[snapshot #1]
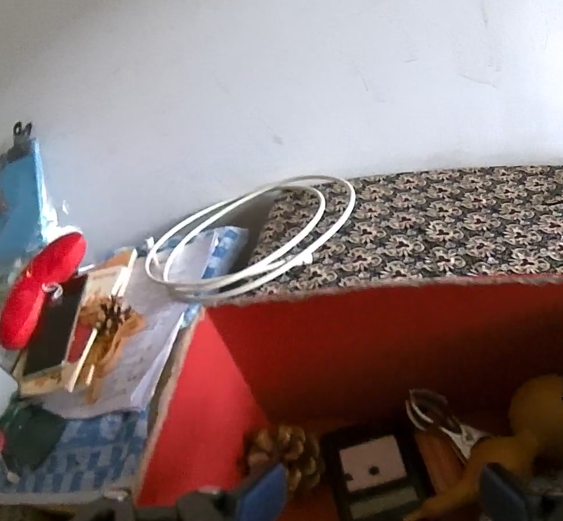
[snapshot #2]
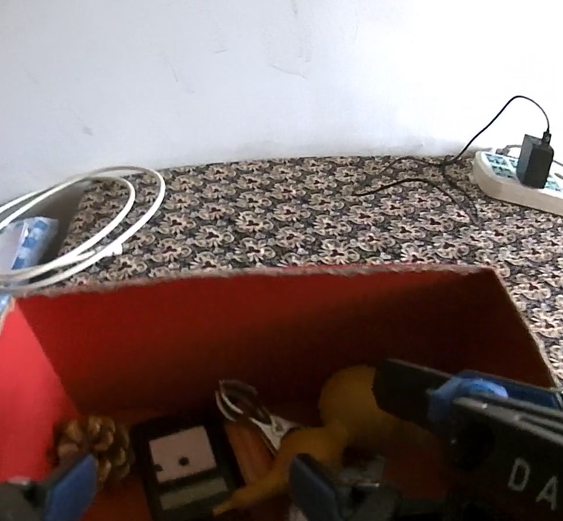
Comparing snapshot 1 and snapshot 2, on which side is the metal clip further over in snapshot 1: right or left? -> right
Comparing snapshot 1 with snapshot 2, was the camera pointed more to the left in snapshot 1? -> yes
